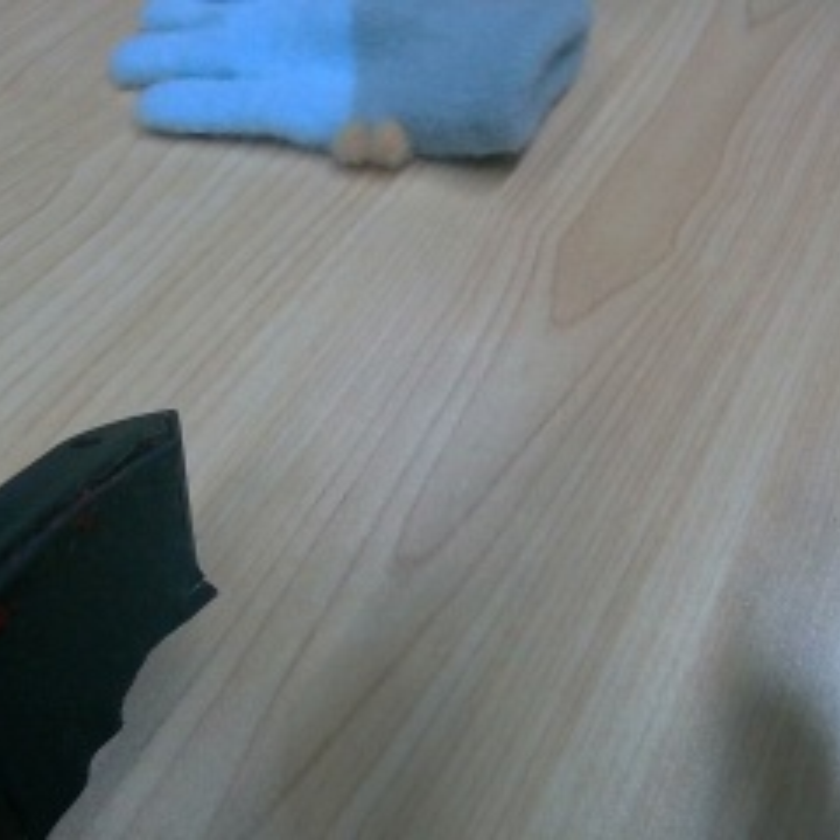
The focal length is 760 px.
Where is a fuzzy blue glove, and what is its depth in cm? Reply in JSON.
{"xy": [383, 78], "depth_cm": 18.4}
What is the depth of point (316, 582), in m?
0.124
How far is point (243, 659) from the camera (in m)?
0.117
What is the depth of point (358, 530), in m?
0.129
